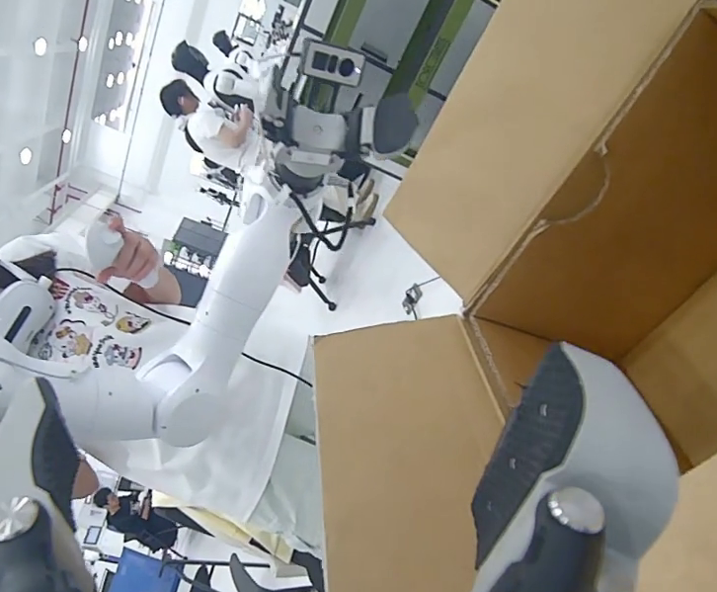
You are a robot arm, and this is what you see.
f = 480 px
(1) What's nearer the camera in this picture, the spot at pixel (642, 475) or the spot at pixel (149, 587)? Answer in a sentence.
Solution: Comparing the spot at pixel (642, 475) and the spot at pixel (149, 587), the smaller distance from the camera belongs to the spot at pixel (642, 475).
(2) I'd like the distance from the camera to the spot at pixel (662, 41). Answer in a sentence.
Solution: The distance from the camera to the spot at pixel (662, 41) is 290 mm.
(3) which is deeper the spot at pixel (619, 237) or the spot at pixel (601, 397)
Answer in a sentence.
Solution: Of the spot at pixel (619, 237) and the spot at pixel (601, 397), the one farther from the camera is the spot at pixel (619, 237).
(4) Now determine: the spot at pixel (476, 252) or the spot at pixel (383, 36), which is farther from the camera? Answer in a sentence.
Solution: Comparing the spot at pixel (383, 36) and the spot at pixel (476, 252), the more distant object is the spot at pixel (383, 36).
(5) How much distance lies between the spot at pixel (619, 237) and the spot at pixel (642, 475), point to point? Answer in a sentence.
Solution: The Euclidean distance from the spot at pixel (619, 237) to the spot at pixel (642, 475) measures 320 mm.
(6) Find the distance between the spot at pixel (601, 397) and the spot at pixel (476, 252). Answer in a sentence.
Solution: The distance separating the spot at pixel (601, 397) and the spot at pixel (476, 252) is roughly 305 mm.
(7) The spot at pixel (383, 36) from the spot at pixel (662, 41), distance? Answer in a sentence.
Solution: The Euclidean distance from the spot at pixel (383, 36) to the spot at pixel (662, 41) measures 1730 mm.
